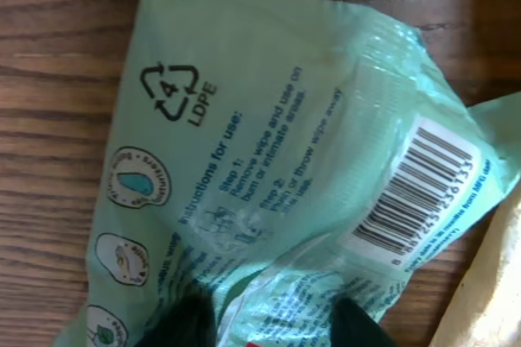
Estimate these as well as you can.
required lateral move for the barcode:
Right
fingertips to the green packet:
0.04m
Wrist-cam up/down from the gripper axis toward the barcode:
Up
